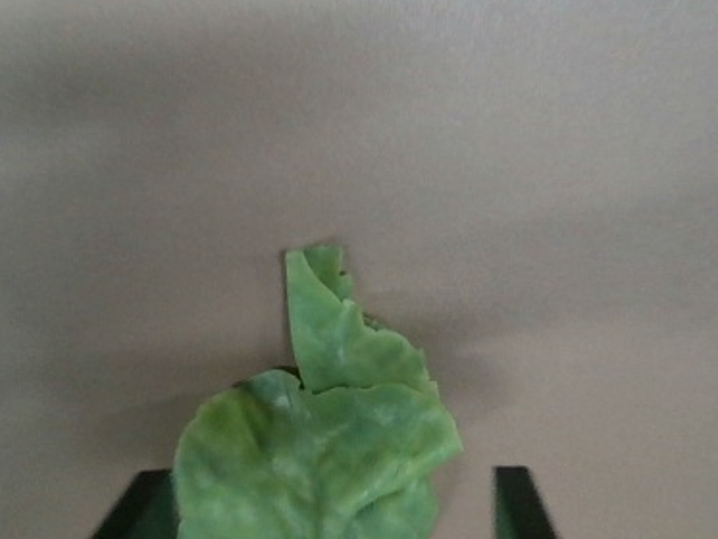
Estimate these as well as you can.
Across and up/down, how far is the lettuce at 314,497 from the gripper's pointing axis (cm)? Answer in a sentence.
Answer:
The alignment correction needed for the lettuce at 314,497 in the tool frame is 0.9cm to the left and 2.8cm down.
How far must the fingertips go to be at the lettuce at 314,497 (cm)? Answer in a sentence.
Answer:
The gap between the jaw tips and the lettuce at 314,497 is about 6.1cm.
